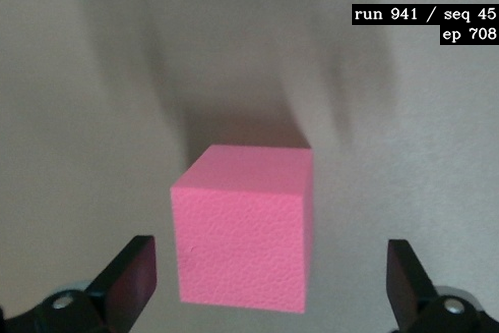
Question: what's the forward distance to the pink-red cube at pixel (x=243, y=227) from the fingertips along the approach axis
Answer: around 0.8 centimetres

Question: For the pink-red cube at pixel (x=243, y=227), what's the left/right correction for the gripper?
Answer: left by 1.3 centimetres

